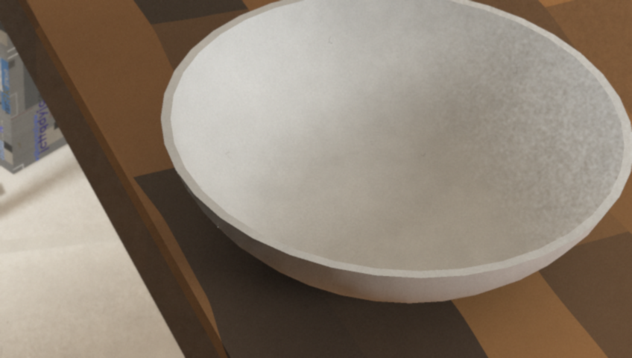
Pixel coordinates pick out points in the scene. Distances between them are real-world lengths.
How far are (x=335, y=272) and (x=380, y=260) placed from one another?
0.187ft

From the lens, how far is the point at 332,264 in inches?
23.47

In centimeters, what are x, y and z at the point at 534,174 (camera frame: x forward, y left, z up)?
(68.0, -7.2, 0.1)

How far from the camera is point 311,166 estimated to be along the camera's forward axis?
687 mm

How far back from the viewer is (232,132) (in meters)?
0.68

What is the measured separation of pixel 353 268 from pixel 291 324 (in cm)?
4.6

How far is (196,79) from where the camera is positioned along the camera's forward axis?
67.1 centimetres

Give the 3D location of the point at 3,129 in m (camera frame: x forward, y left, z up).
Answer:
(1.944, 0.293, 0.046)

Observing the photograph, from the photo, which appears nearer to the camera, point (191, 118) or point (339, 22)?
point (191, 118)

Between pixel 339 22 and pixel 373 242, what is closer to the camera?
pixel 373 242

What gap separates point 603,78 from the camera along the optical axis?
674 millimetres

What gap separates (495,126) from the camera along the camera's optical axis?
2.287ft

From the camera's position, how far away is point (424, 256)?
2.149 ft

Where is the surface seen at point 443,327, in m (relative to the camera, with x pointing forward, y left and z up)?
(0.636, -0.039, -0.046)

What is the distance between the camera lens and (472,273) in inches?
23.48

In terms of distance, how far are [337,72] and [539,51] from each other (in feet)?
0.23

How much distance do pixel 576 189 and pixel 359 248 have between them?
2.83 inches

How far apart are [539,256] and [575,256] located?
2.52 inches

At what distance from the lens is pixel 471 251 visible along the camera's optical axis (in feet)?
2.16

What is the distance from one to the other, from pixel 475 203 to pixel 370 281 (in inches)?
3.54
